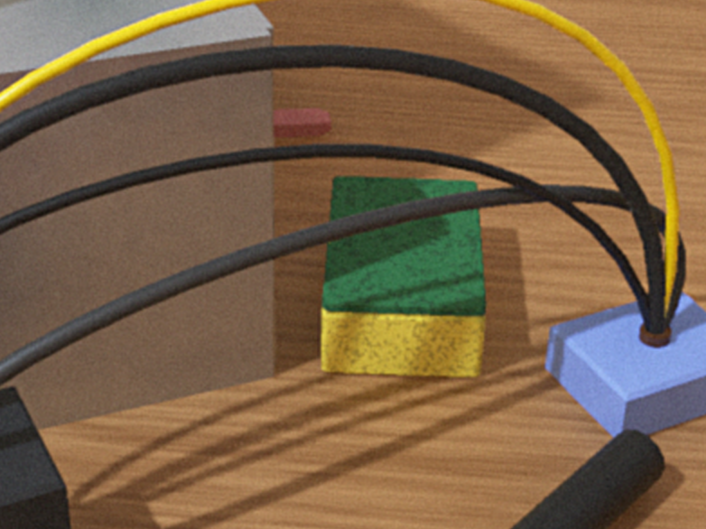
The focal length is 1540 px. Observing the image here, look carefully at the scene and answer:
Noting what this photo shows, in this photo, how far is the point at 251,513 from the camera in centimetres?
62.6

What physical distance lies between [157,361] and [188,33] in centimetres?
14.9

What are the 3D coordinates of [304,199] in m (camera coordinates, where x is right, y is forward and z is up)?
(-0.026, 0.830, 0.035)

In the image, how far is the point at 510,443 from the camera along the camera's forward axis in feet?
2.18

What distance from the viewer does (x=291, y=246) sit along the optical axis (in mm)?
567

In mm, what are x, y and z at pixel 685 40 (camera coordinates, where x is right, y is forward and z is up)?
(220, 1010, 148)

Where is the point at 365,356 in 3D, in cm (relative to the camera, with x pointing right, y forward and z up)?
(0.6, 69.6, -4.1)

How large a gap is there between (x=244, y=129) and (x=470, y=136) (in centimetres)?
29.2

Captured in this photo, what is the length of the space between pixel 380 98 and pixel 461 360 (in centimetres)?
27.8

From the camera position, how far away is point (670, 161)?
63.4cm

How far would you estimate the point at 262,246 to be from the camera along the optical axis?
0.56 metres

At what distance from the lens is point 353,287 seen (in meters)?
0.69

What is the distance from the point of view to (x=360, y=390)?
0.69 metres

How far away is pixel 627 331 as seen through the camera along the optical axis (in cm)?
68.9

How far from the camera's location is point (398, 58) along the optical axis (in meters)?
0.56
